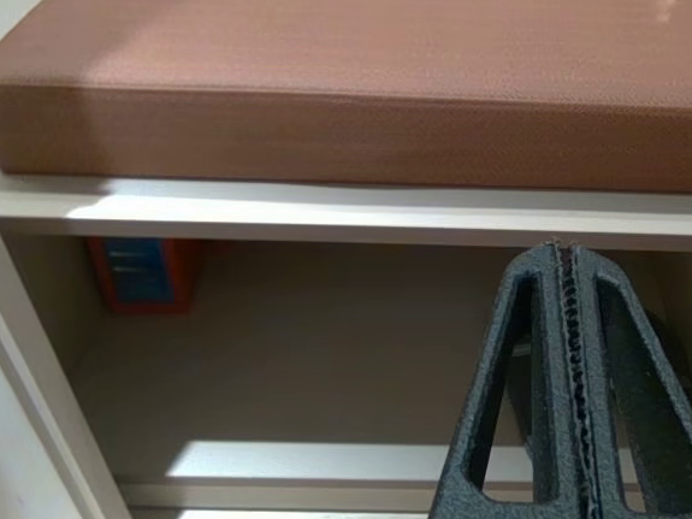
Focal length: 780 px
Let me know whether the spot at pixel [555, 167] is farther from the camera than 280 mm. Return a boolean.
true
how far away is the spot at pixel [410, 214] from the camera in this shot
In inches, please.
25.6 in
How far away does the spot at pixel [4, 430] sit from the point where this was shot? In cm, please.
70.9 cm
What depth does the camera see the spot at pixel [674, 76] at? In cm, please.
62.3 cm
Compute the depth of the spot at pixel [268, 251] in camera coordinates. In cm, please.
117.9 cm
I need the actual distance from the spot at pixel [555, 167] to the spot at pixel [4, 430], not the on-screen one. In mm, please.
522 mm
